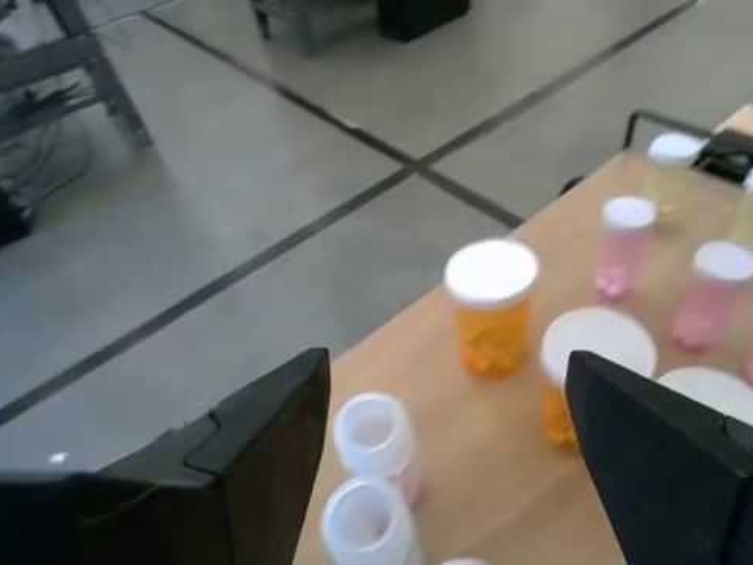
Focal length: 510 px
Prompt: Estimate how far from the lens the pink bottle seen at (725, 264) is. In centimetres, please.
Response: About 24.4 centimetres

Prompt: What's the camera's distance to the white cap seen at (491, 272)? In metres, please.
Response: About 0.248 metres

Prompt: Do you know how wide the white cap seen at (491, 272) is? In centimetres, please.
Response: About 4.4 centimetres

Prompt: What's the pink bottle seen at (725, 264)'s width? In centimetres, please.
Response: About 2.7 centimetres

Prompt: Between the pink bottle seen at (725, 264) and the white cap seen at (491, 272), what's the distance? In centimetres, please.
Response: About 11.3 centimetres

